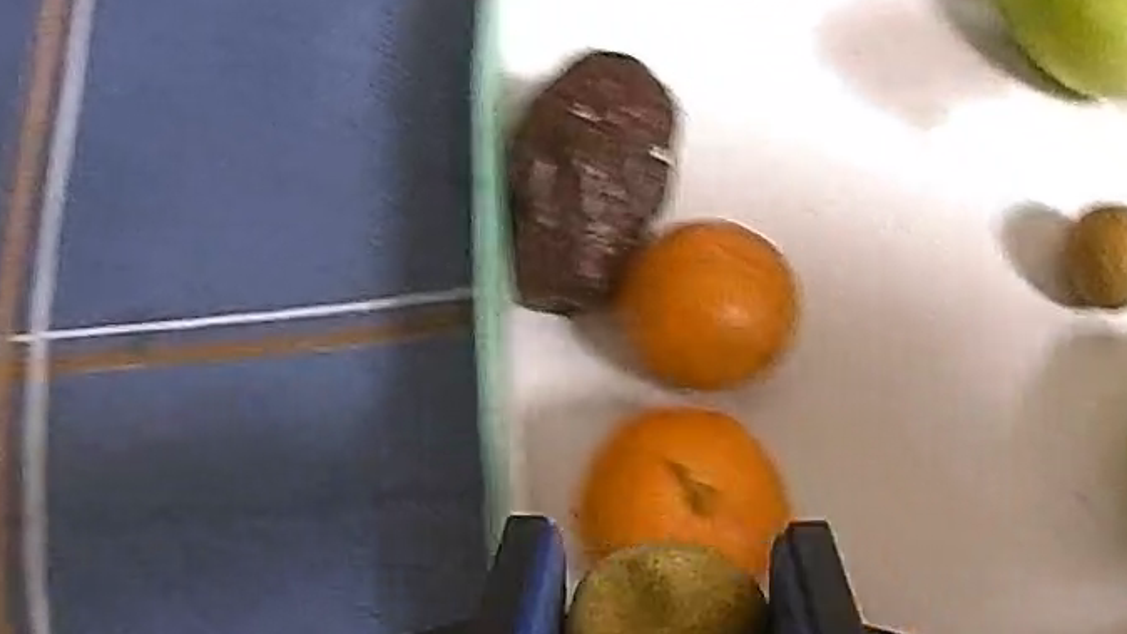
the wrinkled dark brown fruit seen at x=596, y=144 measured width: 0.033 metres
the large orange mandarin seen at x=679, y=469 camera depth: 0.175 metres
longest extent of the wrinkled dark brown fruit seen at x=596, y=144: 0.056 metres
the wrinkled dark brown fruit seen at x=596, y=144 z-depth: 0.209 metres
